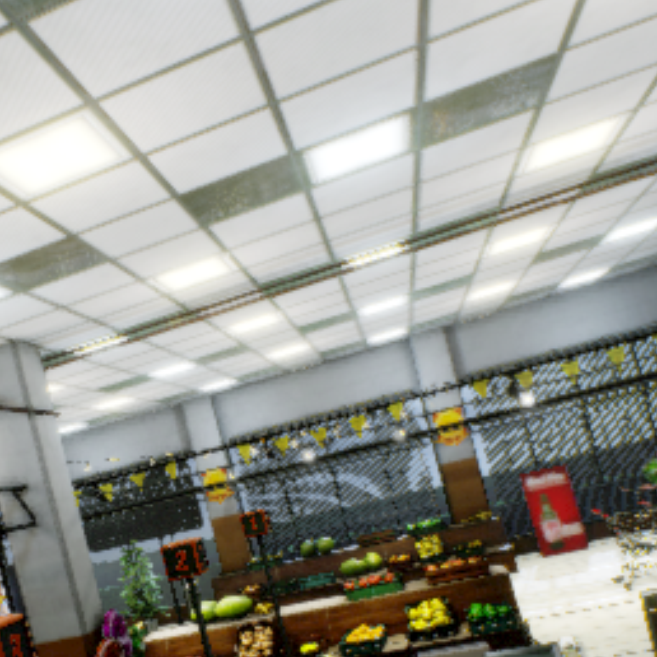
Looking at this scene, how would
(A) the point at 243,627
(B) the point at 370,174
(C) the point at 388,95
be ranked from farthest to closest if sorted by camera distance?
(A) the point at 243,627 → (B) the point at 370,174 → (C) the point at 388,95

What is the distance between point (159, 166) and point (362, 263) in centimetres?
393

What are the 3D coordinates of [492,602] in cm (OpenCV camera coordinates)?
(198, 343, 1030)

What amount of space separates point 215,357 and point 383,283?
3371 millimetres

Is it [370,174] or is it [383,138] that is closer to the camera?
[383,138]

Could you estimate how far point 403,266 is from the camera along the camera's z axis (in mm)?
11321

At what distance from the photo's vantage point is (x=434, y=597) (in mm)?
10408

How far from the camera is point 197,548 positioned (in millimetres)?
4246

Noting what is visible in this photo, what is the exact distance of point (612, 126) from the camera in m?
8.30

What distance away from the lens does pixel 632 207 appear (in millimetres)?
12045

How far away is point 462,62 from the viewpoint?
5914 mm

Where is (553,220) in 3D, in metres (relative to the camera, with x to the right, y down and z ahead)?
(2.56, -1.14, 11.35)

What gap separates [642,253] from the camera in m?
16.2

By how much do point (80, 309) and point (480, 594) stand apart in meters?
6.00

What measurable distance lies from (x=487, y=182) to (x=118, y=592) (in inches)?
546

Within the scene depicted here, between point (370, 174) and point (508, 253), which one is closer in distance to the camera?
point (370, 174)

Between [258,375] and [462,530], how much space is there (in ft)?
17.1

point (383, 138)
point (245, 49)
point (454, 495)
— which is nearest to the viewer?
point (245, 49)

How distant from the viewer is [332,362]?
61.1 ft

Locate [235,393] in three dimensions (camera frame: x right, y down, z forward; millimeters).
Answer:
(-2168, 1535, 18709)

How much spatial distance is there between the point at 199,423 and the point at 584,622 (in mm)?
9778

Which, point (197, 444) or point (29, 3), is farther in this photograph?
point (197, 444)

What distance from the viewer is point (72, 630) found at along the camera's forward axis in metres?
8.35
